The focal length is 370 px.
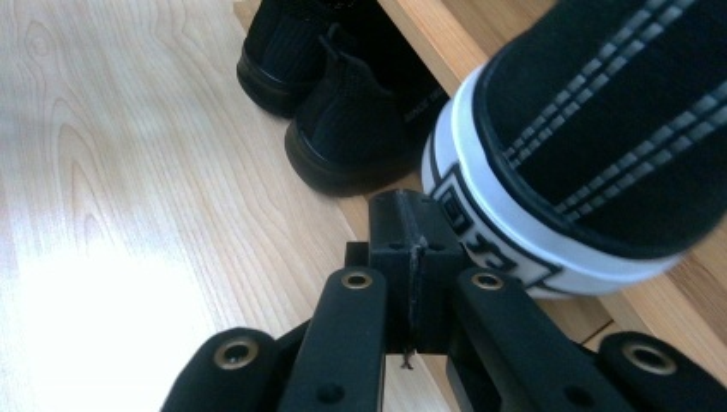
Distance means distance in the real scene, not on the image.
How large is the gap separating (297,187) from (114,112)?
0.560ft

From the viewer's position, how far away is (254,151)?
0.328 meters

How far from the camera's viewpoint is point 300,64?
29.3 centimetres

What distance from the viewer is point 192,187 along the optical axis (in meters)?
0.302

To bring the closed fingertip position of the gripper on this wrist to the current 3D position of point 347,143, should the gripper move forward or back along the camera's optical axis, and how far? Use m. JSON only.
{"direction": "forward", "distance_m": 0.158}

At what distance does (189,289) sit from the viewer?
0.879 ft

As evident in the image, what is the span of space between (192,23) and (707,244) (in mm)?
436

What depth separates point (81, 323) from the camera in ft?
0.805

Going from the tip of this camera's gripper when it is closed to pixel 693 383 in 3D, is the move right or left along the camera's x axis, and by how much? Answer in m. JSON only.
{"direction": "right", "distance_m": 0.036}

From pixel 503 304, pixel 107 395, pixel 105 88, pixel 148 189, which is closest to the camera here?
pixel 503 304

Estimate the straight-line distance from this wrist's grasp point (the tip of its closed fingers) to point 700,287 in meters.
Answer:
0.106

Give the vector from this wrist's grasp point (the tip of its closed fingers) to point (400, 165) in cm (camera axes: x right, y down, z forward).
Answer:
(2.2, -3.9, 19.3)

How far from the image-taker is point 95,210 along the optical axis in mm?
279

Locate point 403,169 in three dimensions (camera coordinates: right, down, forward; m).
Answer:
(0.034, -0.031, 0.315)

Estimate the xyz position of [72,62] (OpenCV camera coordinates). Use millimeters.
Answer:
(-261, -128, 332)

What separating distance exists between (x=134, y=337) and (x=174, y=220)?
0.086 meters

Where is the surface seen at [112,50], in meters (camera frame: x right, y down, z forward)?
(-0.235, -0.145, 0.346)

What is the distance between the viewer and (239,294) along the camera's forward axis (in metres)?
0.273

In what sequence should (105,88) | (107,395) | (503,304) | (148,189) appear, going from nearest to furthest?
(503,304), (107,395), (148,189), (105,88)

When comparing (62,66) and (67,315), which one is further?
(62,66)

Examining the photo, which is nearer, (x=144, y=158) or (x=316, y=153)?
(x=316, y=153)

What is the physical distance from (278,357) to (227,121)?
314 mm

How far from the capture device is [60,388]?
228 mm

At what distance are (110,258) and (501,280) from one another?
286 millimetres

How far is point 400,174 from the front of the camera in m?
0.319
